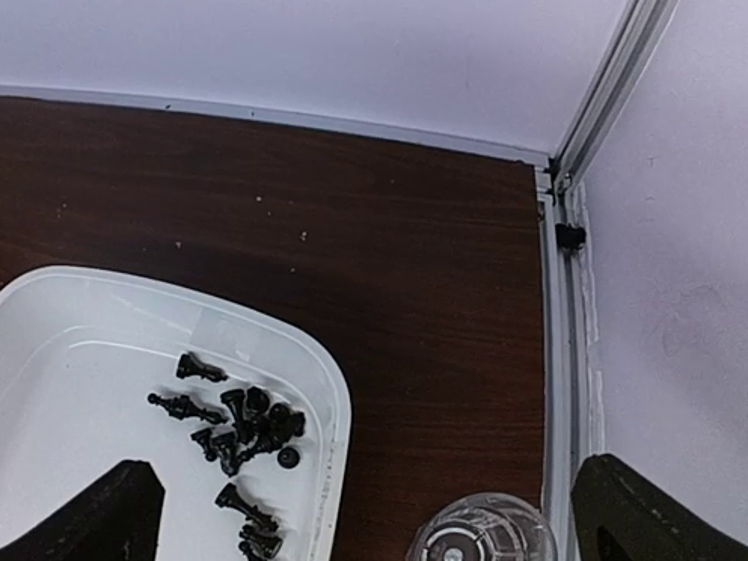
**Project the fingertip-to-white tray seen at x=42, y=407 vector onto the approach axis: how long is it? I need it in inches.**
approx. 7.3in

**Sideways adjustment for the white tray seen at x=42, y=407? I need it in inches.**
left: 10.1in

